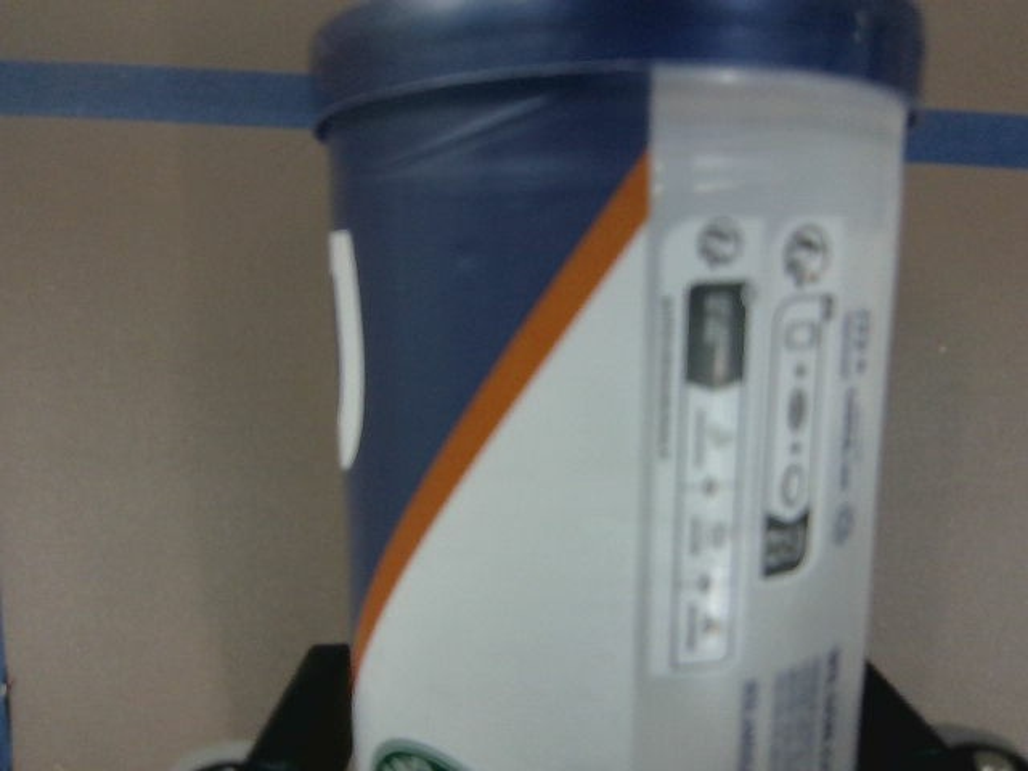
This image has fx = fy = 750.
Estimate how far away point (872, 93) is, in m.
0.087
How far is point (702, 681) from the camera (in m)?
0.077
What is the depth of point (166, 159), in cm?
14.1
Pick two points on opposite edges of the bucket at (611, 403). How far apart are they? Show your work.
Actual size ≈ 6.4 cm
Opposite edges: (340, 388), (886, 382)
Apparent size = √((886 - 340)² + (388 - 382)²) = 546 px
